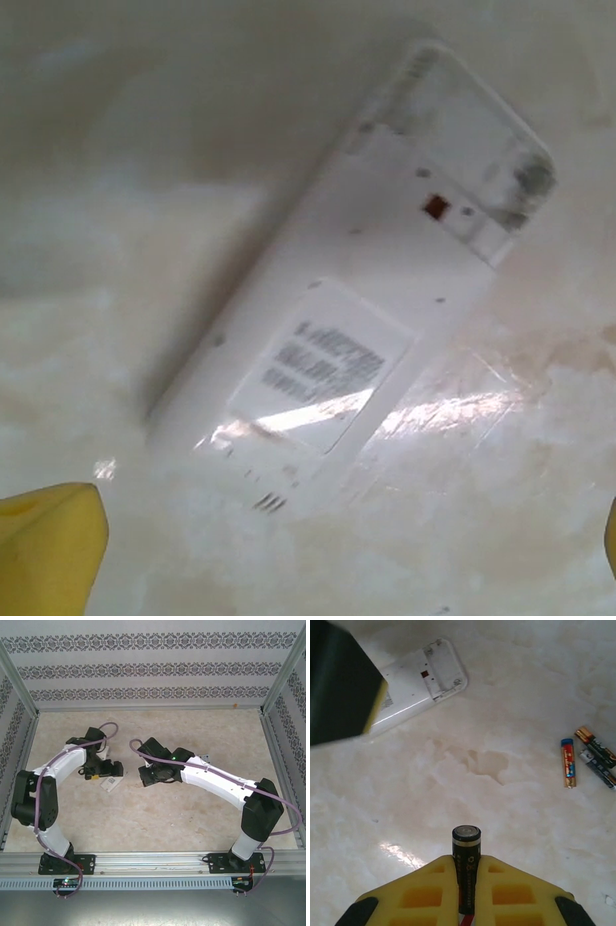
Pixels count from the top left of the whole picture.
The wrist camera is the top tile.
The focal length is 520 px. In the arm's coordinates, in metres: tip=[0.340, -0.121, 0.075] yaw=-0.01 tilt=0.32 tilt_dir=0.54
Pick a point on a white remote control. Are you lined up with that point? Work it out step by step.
White remote control: pixel (349, 320)
Going straight down, the gripper lands at: (308, 406)
Offset right in the image: about 0.011 m
Offset up in the image: about 0.023 m
Image right, in the arm's axes = (cos(yaw), sin(yaw)) = (cos(-0.01), sin(-0.01)) = (1.000, -0.010)
Image up, in the arm's axes = (-sin(yaw), cos(yaw)) = (0.010, 1.000)
Move = offset right * image right + offset up * image up = 0.011 * (1.000, -0.010) + 0.023 * (0.010, 1.000) = (0.011, 0.023) m
Target = tip + move = (0.340, -0.121) + (0.011, 0.023) = (0.351, -0.098) m
Length of the move = sqrt(0.011^2 + 0.023^2) = 0.025 m
Lined up (within 0.02 m)? 0.025 >= 0.02, so no
